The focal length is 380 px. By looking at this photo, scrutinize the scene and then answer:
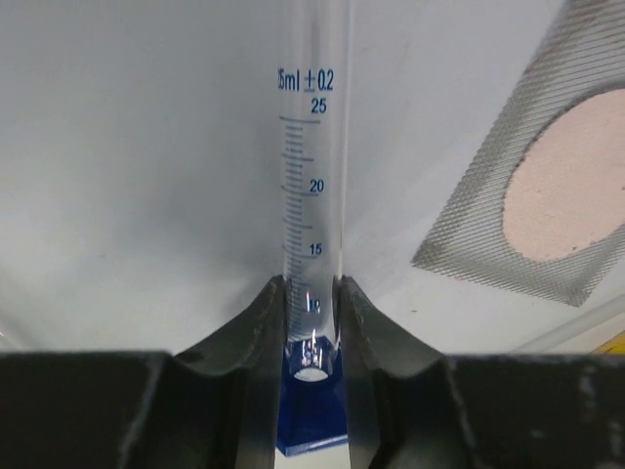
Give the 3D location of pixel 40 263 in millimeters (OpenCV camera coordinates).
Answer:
(-92, 9, 127)

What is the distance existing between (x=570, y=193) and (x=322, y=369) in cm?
14.0

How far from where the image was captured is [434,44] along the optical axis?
12.5cm

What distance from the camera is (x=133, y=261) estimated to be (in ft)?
0.445

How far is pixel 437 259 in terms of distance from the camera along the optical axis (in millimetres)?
176

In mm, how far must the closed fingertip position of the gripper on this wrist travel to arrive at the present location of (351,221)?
29

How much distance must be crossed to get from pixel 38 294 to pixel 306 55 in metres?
0.121

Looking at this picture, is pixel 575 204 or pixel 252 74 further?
pixel 575 204

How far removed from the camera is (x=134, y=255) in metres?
0.135

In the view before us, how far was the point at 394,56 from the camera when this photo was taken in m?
0.124

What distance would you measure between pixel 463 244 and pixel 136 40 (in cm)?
14.9

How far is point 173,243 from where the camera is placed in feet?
0.448

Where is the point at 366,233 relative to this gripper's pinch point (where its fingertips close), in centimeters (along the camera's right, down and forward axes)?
(2.3, -2.0, 0.8)

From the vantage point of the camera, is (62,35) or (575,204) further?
(575,204)

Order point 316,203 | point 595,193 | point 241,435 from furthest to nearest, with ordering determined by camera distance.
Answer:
point 595,193 → point 316,203 → point 241,435

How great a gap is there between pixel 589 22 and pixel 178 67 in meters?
0.144

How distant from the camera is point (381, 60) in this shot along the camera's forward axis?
0.123m

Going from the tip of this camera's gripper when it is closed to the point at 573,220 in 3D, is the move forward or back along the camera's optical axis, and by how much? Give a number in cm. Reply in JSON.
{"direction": "forward", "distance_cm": 3.7}

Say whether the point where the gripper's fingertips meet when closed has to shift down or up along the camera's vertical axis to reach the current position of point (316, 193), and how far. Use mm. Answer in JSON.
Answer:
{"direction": "up", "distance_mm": 33}

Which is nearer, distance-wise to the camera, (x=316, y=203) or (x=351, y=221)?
(x=316, y=203)

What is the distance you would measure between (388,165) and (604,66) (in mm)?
94

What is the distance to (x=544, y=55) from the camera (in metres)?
0.138

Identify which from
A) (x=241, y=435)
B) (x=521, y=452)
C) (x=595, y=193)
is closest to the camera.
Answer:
(x=521, y=452)

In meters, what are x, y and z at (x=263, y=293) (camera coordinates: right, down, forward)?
(-0.018, 0.020, 0.134)

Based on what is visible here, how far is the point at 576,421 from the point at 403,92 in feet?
0.394

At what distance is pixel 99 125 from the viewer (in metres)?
0.111

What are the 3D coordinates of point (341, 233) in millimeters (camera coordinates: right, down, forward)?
(10, -2, 148)
